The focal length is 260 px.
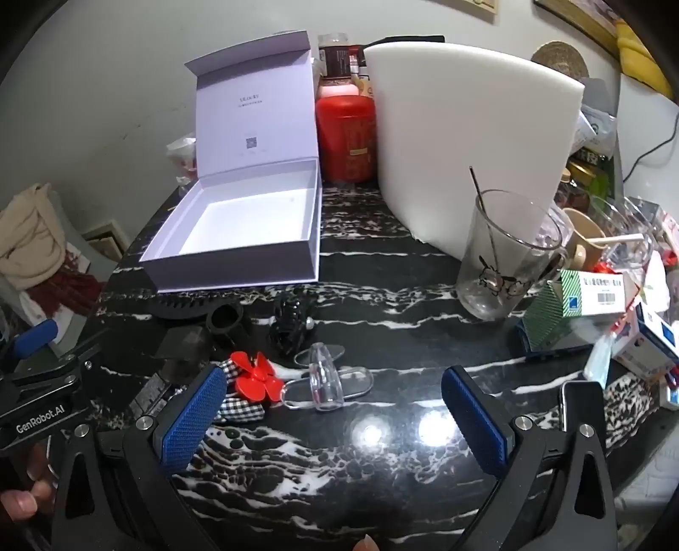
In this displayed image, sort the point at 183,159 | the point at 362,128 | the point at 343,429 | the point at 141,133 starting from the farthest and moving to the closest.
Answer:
the point at 141,133 → the point at 183,159 → the point at 362,128 → the point at 343,429

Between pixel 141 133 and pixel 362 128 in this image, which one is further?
pixel 141 133

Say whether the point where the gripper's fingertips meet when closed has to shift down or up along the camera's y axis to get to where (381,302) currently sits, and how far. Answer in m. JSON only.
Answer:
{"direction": "up", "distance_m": 0.023}

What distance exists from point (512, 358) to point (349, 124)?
15.03 inches

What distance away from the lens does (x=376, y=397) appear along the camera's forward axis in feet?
0.658

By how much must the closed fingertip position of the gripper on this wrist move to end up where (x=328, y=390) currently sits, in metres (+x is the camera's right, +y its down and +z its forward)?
(-0.006, 0.040, 0.058)

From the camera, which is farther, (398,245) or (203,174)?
(203,174)

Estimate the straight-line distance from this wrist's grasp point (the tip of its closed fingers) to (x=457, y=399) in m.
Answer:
0.063

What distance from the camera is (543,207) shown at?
185 mm

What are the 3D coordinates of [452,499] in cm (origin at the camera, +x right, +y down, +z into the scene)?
(8.9, 16.0, 13.5)

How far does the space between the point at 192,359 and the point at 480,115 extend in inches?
12.96

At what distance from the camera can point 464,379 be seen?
3.53 inches

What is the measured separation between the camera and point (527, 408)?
0.170 metres

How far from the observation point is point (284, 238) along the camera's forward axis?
1.119 ft

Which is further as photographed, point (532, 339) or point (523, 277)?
point (532, 339)

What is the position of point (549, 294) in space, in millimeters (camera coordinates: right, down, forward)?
(188, 5, 172)

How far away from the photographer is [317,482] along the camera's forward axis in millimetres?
157

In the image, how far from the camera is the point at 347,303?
26.7 cm

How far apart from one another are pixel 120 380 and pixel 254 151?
394 mm

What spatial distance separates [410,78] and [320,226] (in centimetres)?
23.0

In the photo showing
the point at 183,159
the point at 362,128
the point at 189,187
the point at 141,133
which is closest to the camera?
the point at 362,128

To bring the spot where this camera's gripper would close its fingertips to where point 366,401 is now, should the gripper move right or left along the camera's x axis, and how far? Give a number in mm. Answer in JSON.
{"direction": "right", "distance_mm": 24}

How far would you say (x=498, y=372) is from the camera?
199 mm

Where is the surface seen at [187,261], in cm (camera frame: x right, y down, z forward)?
(-16.6, -3.1, 26.0)

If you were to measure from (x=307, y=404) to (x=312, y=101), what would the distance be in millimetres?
432

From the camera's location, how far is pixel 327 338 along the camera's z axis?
242 mm

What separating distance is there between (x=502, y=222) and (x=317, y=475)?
0.280 meters
